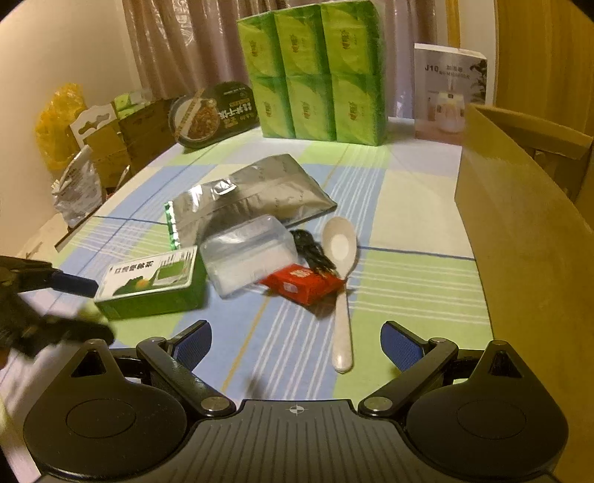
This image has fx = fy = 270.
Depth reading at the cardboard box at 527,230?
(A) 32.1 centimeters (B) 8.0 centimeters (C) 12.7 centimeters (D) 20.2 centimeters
(C) 12.7 centimeters

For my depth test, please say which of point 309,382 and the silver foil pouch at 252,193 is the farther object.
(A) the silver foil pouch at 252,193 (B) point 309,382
(A) the silver foil pouch at 252,193

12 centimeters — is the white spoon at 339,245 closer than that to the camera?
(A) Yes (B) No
(B) No

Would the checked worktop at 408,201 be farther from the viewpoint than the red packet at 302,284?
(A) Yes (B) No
(A) Yes

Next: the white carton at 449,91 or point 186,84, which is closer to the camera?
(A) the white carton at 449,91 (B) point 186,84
(A) the white carton at 449,91

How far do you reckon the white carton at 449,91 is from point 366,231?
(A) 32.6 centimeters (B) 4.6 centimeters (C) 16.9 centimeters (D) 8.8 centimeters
(A) 32.6 centimeters

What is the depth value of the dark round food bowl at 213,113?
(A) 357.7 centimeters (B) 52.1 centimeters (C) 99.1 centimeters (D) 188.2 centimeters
(B) 52.1 centimeters

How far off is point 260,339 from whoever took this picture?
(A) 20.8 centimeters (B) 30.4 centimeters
(A) 20.8 centimeters

